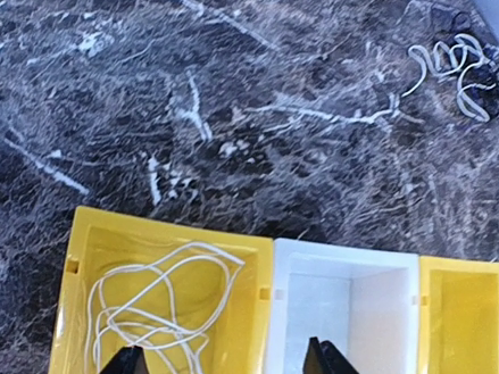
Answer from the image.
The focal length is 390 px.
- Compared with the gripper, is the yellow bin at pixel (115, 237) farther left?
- Yes
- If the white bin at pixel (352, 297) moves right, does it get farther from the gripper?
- Yes
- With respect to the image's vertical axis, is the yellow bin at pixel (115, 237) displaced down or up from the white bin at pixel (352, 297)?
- Up
